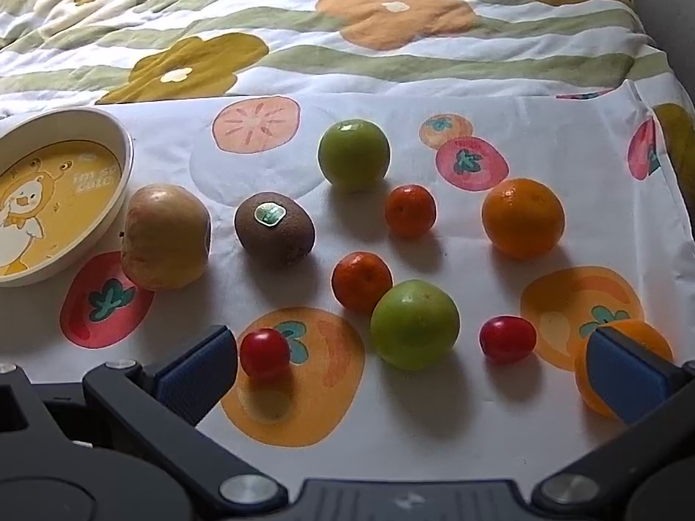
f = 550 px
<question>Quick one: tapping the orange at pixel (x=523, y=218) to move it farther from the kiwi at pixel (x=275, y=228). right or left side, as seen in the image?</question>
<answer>left</answer>
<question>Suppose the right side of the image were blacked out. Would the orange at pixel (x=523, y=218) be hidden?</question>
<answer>yes</answer>
